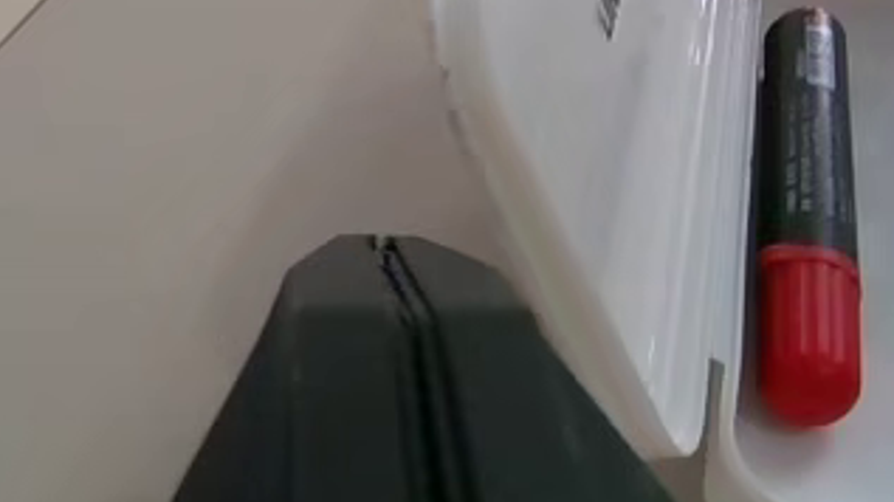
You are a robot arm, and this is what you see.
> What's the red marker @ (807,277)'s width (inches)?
0.7 in
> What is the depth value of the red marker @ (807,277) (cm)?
19.3 cm
